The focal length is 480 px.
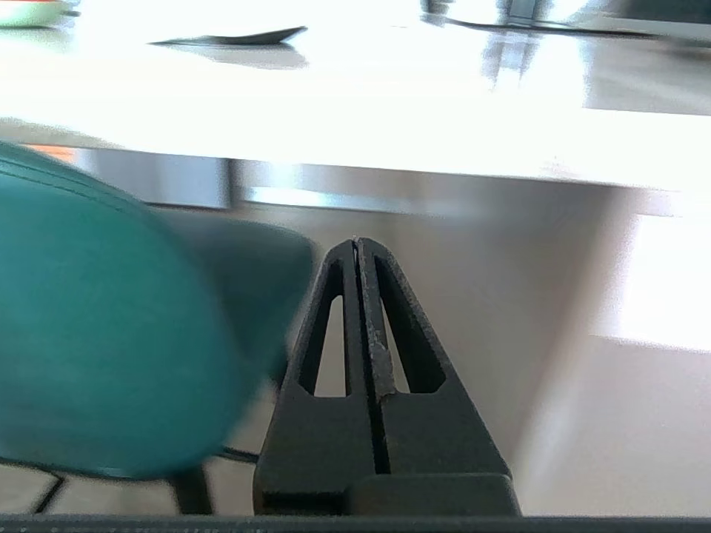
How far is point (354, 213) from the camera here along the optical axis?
7.301 ft

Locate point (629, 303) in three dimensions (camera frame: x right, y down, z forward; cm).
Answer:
(16.8, 2.3, 30.5)

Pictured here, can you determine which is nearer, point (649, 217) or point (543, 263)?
point (649, 217)

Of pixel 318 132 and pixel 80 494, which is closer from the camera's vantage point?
pixel 318 132

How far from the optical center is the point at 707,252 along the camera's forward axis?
0.29m

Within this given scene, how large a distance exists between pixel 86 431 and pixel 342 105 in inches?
11.33

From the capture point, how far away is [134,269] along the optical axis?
0.25 metres

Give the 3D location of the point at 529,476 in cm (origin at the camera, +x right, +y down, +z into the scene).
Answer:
(13.7, 16.7, 38.6)

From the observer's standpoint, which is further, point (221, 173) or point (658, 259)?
point (221, 173)

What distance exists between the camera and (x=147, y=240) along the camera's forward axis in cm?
24.7

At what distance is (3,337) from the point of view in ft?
0.87

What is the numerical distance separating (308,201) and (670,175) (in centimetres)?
204.9

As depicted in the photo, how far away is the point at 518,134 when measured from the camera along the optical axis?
0.24 meters

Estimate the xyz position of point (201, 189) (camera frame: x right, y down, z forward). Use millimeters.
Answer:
(-673, -335, 2029)

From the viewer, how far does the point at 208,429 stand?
377mm

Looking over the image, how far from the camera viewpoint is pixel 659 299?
1.002ft

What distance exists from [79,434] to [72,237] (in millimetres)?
180

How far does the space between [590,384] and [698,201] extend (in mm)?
139

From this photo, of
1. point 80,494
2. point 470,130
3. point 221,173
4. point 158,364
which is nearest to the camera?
point 470,130

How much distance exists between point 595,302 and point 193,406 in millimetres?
284

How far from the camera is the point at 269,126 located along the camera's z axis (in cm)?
24.4

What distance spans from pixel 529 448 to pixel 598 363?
0.09m

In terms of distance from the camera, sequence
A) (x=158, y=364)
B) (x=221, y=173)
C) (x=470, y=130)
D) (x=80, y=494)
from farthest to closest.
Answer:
(x=221, y=173) > (x=80, y=494) > (x=158, y=364) > (x=470, y=130)
